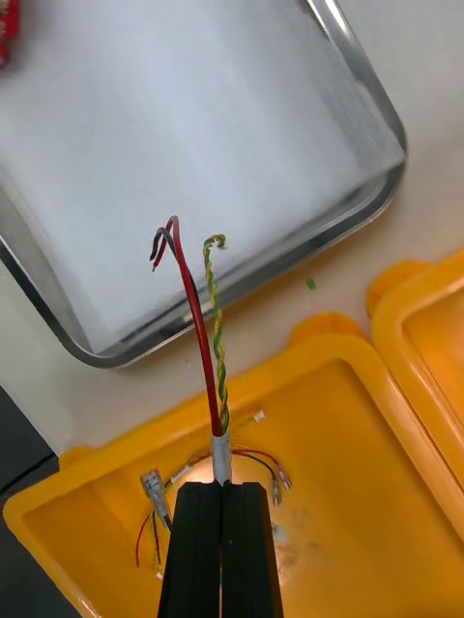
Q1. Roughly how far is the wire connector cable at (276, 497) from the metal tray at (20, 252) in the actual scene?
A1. 272 millimetres

